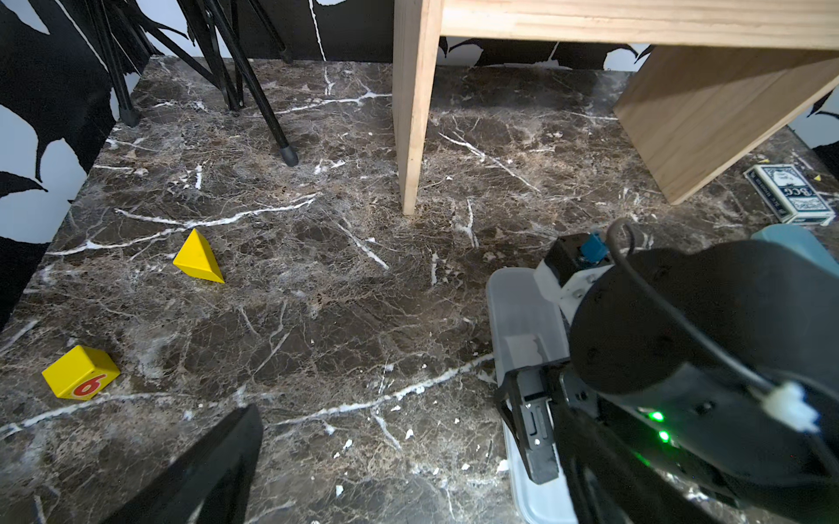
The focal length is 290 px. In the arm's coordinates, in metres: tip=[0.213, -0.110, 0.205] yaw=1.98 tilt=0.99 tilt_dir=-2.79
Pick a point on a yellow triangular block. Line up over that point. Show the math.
Yellow triangular block: pixel (193, 260)
Where the gripper would land: (391, 430)
Error right in the image ≈ -0.202 m
Error up in the image ≈ 0.137 m
Image right, in the arm's axes = (cos(yaw), sin(yaw)) = (cos(1.98), sin(1.98)) = (-0.398, 0.917)
Image up, in the arm's axes = (-sin(yaw), cos(yaw)) = (-0.917, -0.398)
Move = error right × image right + error up × image up = -0.202 × (-0.398, 0.917) + 0.137 × (-0.917, -0.398) = (-0.045, -0.240) m
New position = tip + move = (0.213, -0.110) + (-0.045, -0.240) = (0.168, -0.350) m
Distance to move = √((-0.045)² + (-0.240)²) = 0.244 m
Lined up before moving (within 0.02 m)? 0.244 ≥ 0.02, so no
